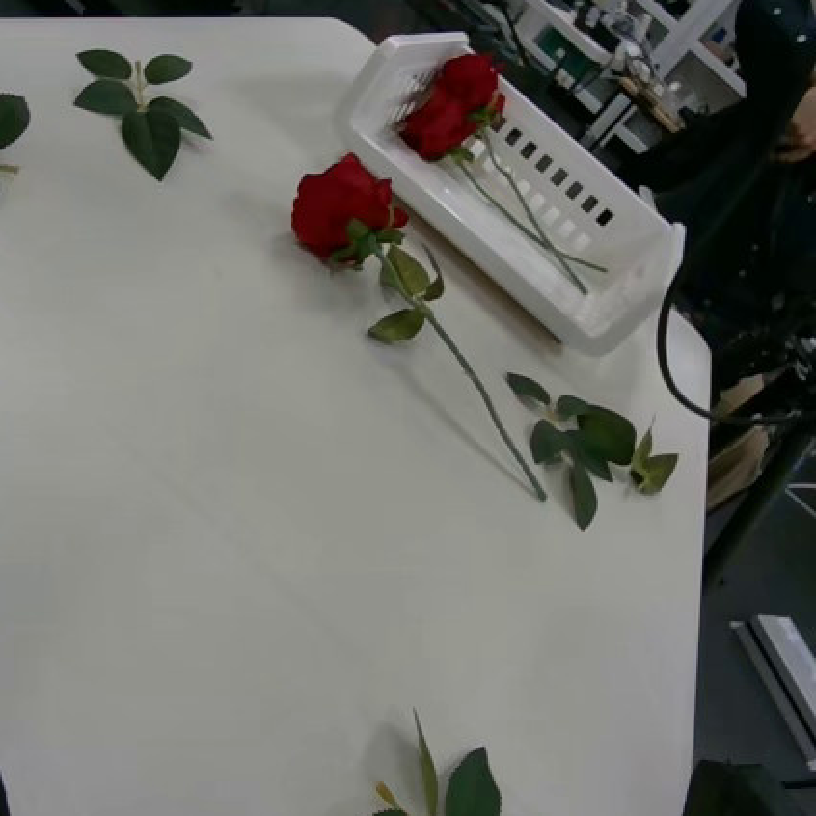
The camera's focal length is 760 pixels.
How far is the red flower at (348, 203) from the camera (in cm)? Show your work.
True size ~ 8.5 cm
Edges: (293, 229), (391, 183)
Size in pixels = sqrt((391 - 293)**2 + (229 - 183)**2) = 108 px
Distance from the camera = focal length * true size / size in pixels = 760 * 8.5 / 108 = 59.8 cm
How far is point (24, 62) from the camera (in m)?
0.57
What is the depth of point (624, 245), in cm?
92.0
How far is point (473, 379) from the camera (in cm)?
62.3
